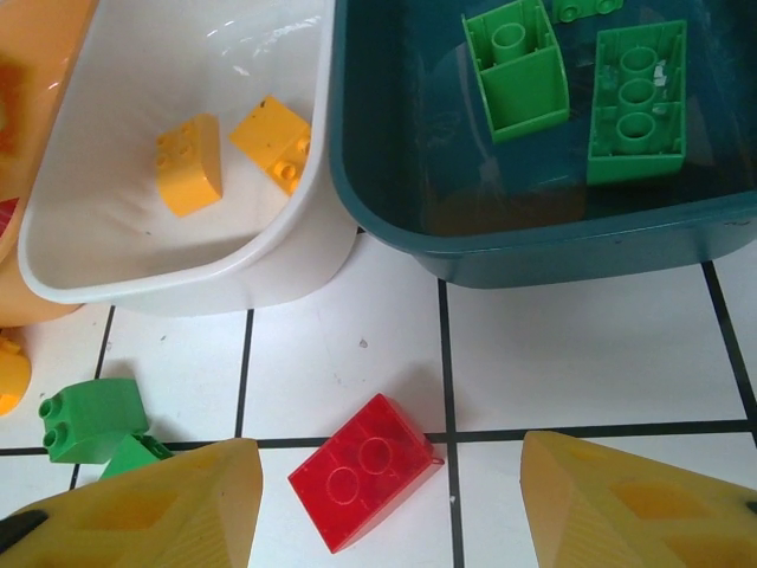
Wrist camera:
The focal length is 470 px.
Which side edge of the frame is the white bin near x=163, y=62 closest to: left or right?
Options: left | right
left
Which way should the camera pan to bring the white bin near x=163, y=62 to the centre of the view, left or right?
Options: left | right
left
